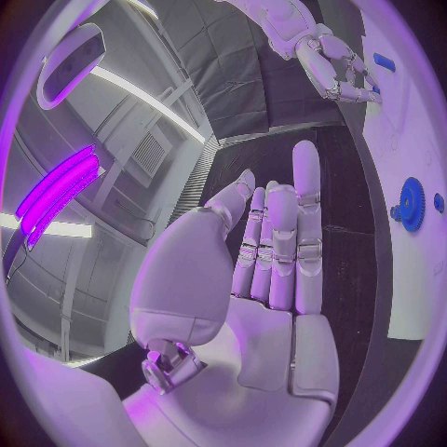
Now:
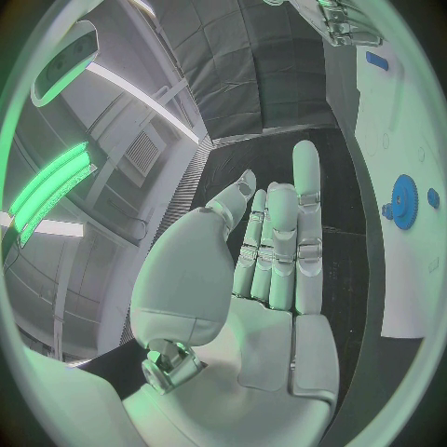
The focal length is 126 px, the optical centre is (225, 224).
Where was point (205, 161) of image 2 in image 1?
[211, 161]
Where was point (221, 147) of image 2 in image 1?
[227, 147]
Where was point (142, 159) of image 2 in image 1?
[148, 161]
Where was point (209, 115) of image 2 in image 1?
[215, 115]
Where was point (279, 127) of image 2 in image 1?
[286, 125]
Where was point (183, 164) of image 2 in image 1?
[190, 164]
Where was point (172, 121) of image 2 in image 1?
[178, 122]
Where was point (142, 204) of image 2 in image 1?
[149, 205]
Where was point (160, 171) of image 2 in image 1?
[167, 172]
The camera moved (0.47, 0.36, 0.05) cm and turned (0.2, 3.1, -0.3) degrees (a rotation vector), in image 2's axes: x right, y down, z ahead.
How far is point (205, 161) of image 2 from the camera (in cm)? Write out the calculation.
Match in image 1: (211, 161)
Lens distortion: too large to triangulate
Depth by eye ≈ 132.0 cm
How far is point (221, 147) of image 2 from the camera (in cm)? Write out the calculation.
Match in image 1: (227, 147)
Lens distortion: too large to triangulate
Depth by eye ≈ 130.1 cm
